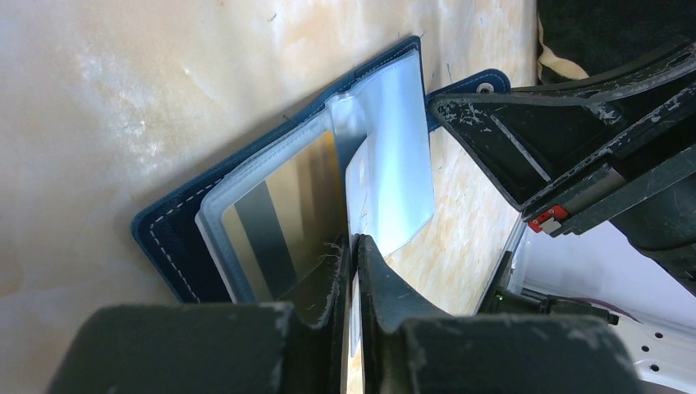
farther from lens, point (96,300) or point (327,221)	point (327,221)
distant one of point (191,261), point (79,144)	point (191,261)
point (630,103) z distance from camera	15.8 cm
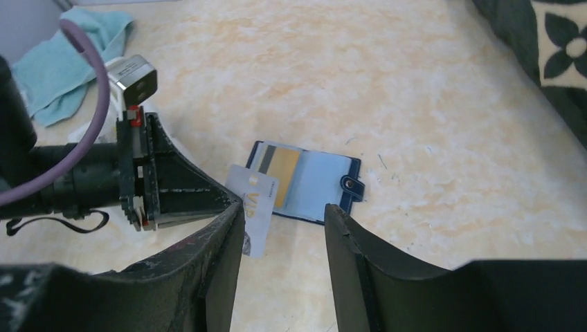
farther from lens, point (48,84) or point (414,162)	point (48,84)
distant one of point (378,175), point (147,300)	point (378,175)
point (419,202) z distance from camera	38.0 cm
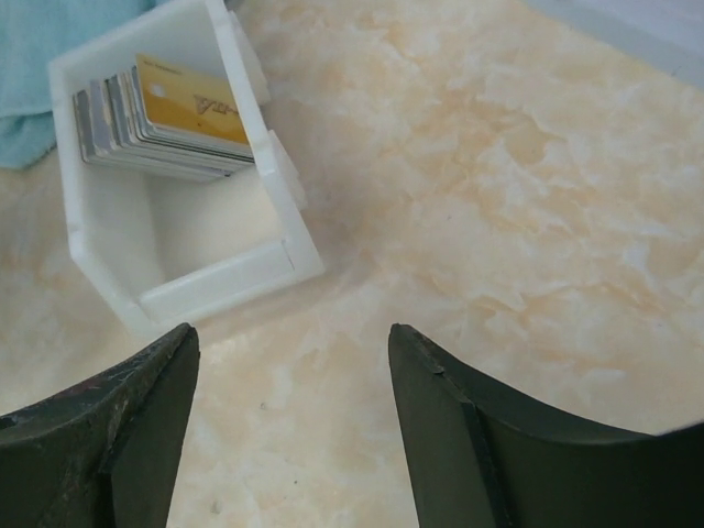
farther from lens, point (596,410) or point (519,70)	point (519,70)
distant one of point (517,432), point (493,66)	point (493,66)
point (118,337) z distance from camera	30.6 cm
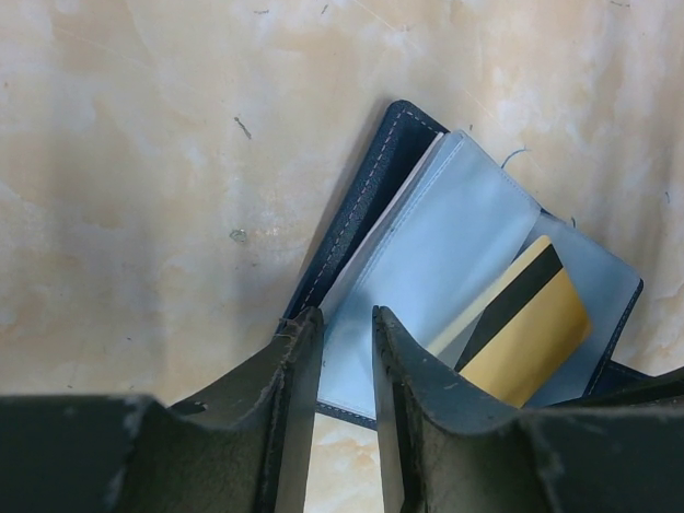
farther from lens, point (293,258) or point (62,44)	point (293,258)
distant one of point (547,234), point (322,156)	point (547,234)
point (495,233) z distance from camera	15.6 cm
